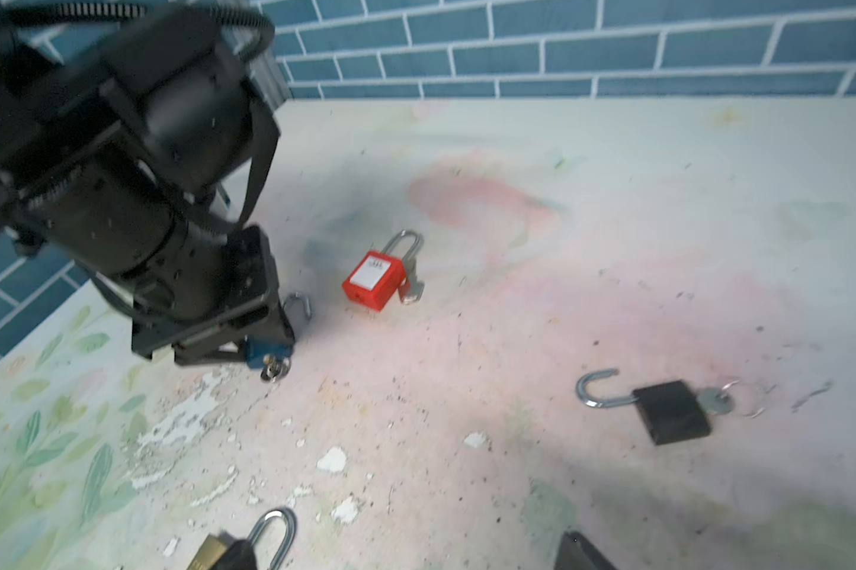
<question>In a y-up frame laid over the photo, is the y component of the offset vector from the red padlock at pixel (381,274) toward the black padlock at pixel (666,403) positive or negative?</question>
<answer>negative</answer>
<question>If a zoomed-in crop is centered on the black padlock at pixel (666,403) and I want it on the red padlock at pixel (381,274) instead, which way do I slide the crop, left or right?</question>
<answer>left</answer>
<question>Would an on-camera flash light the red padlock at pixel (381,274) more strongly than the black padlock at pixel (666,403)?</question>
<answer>no</answer>
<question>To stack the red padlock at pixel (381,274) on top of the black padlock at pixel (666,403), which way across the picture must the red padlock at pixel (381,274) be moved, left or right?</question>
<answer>right</answer>
